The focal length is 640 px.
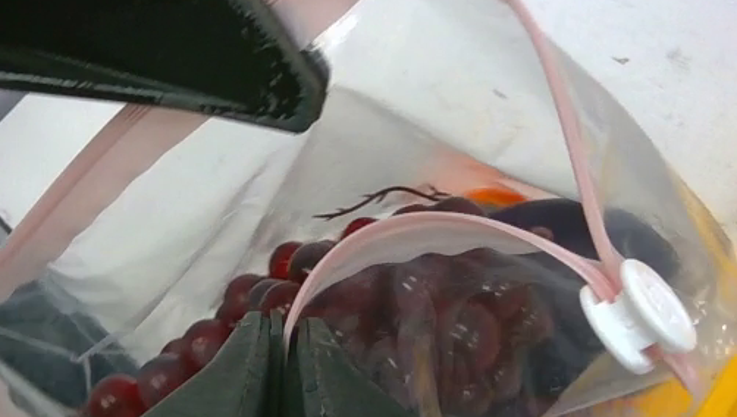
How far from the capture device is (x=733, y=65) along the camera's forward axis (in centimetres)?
49.9

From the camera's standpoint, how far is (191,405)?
85 millimetres

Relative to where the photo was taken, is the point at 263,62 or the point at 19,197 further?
the point at 19,197

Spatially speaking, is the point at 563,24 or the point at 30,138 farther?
the point at 30,138

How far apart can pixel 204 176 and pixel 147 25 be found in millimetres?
389

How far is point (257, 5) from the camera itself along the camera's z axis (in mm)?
126

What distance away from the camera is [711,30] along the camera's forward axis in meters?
0.515

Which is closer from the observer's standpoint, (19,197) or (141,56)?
(141,56)

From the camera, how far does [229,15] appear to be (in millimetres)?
126

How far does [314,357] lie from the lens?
0.358 ft

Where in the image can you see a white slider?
[639,312]

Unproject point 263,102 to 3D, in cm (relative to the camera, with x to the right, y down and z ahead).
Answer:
(-2.2, -2.2, 13.5)

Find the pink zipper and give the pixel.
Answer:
(545, 43)

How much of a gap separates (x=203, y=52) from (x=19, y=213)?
519mm

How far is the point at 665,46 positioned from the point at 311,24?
452 millimetres

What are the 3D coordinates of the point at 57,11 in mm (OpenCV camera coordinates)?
(-63, -40, 125)

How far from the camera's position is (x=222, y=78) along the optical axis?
0.132m

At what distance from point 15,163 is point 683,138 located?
572 mm

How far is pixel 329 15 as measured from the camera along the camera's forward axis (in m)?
0.138
